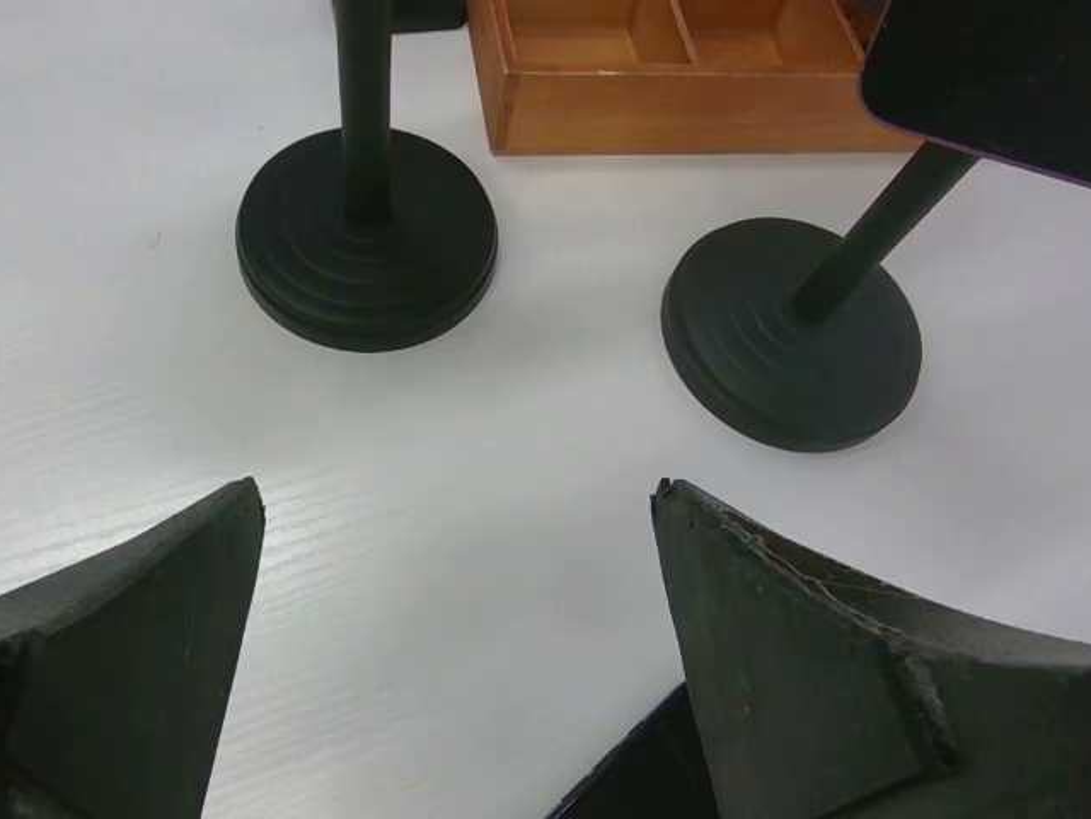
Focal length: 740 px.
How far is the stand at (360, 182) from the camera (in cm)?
33.6
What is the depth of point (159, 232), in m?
0.317
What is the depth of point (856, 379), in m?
0.300
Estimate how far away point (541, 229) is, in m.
0.338
